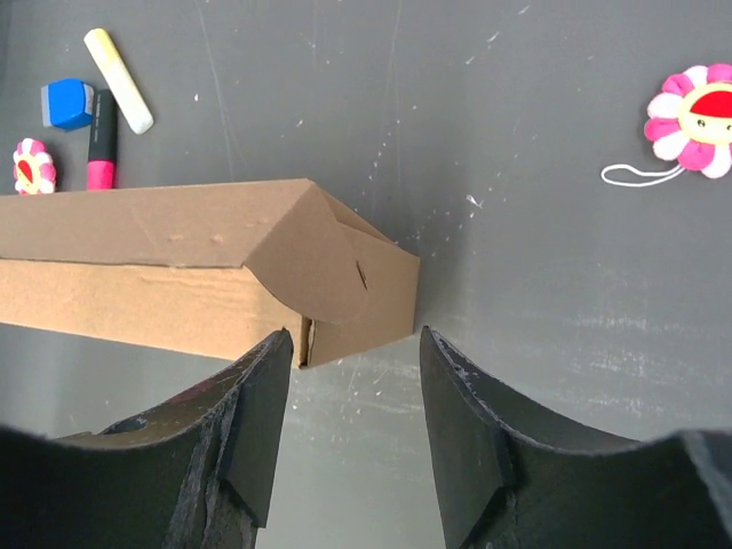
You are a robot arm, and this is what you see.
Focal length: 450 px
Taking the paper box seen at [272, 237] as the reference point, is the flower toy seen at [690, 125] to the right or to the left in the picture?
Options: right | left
right

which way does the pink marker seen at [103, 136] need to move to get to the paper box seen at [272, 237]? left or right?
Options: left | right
right

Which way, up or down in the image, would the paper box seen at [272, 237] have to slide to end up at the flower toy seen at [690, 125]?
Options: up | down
up

